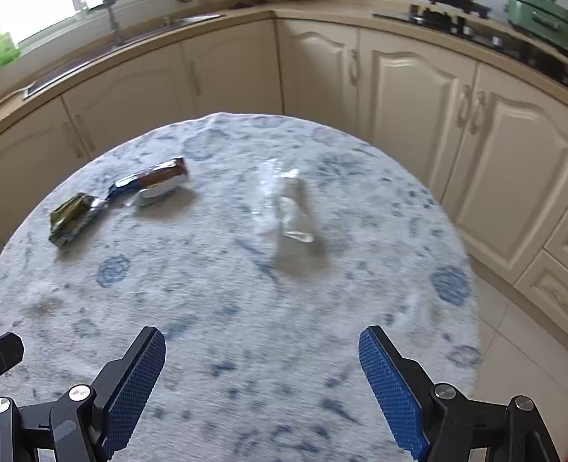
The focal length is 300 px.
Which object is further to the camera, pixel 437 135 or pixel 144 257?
pixel 437 135

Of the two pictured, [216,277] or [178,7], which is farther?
[178,7]

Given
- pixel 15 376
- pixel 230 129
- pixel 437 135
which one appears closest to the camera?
pixel 15 376

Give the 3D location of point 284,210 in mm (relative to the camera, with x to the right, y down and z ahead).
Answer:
(0, -19, 269)

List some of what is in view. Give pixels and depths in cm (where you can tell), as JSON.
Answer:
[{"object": "clear plastic bag", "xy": [286, 215]}, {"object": "small white scrap", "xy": [153, 193], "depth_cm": 31.3}, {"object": "stove", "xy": [434, 19], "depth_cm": 79.8}, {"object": "round table", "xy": [266, 417], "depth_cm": 17.2}]

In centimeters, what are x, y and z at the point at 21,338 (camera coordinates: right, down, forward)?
(-26.3, 10.5, 20.7)

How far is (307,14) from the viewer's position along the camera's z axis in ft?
3.00

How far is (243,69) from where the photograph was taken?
108.1cm

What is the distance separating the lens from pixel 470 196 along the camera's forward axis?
89.1 cm

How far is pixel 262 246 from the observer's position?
0.27m

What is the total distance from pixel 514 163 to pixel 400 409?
0.94m

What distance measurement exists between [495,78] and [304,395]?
0.88 meters

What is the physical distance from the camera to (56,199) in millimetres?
358

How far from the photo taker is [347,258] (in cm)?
25.7

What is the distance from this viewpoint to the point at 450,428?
5.5 cm

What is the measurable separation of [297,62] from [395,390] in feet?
4.18

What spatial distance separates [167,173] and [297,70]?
1.02 metres

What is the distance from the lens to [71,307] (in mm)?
234
